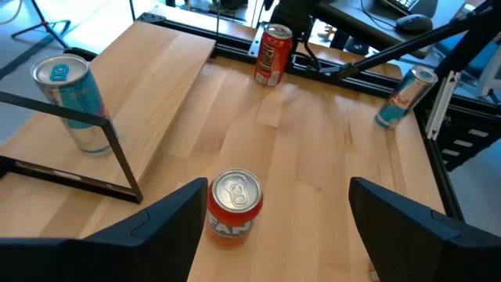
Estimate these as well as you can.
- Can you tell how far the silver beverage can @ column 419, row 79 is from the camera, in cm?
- Estimated at 47.1 centimetres.
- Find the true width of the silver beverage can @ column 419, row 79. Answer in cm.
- That'd be about 4.9 centimetres.
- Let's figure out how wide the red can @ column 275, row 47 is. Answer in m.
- I'd say 0.063 metres.
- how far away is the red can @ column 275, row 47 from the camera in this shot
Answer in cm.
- Approximately 51.1 centimetres.
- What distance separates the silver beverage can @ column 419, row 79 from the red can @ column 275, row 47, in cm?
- roughly 28.0 centimetres
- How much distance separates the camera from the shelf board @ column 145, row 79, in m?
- 0.470 metres from the camera.
